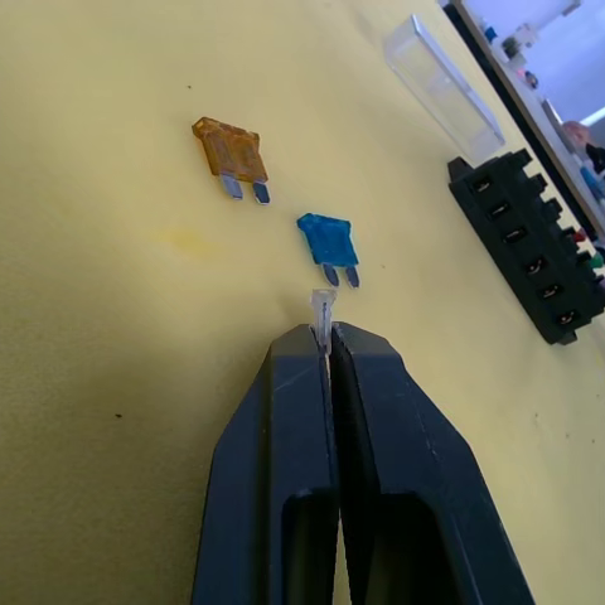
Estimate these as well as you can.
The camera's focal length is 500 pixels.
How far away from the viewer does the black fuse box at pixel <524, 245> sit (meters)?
Approximately 0.272 meters
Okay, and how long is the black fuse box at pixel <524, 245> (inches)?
Approximately 4.1 inches
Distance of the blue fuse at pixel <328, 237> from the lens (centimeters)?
Approximately 14.5 centimeters
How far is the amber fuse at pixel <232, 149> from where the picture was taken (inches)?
Approximately 5.1 inches
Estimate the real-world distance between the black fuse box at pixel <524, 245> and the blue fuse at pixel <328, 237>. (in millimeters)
Approximately 177 millimeters
